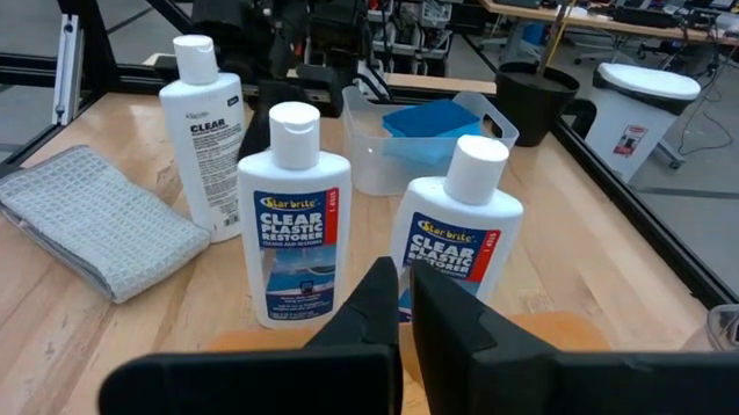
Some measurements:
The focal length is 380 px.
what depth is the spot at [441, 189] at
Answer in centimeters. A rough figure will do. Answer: 21 centimeters.
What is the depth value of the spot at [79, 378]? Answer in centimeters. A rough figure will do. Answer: 25 centimeters.
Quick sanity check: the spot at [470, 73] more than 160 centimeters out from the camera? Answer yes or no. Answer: Yes.
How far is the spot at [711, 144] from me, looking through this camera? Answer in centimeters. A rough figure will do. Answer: 278 centimeters.
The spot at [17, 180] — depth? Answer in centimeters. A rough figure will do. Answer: 35 centimeters.
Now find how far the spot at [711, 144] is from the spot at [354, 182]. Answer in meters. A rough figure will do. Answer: 3.50 meters.
